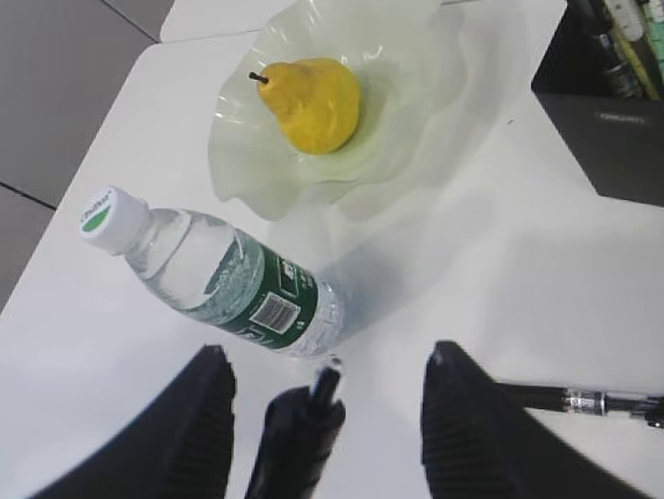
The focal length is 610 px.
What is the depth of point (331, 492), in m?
0.368
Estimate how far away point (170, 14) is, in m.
0.820
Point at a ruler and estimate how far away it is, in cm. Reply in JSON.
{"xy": [621, 0], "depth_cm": 27.4}
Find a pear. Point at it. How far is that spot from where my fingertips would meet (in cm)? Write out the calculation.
Where the fingertips would meet: at (322, 360), depth ≈ 12.1 cm
Pear: at (311, 106), depth ≈ 44.9 cm
Ahead = object depth − fingertip depth = 44.9 − 12.1 = 32.8 cm
Right of the fingertips ≈ -1.2 cm
Down from the fingertips ≈ -11.9 cm
Distance = √(ahead² + right² + down²) = √(32.8² + (-1.2)² + (-11.9)²) = 34.9 cm
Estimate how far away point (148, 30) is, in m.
1.320
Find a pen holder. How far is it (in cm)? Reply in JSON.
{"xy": [643, 121], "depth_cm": 24.9}
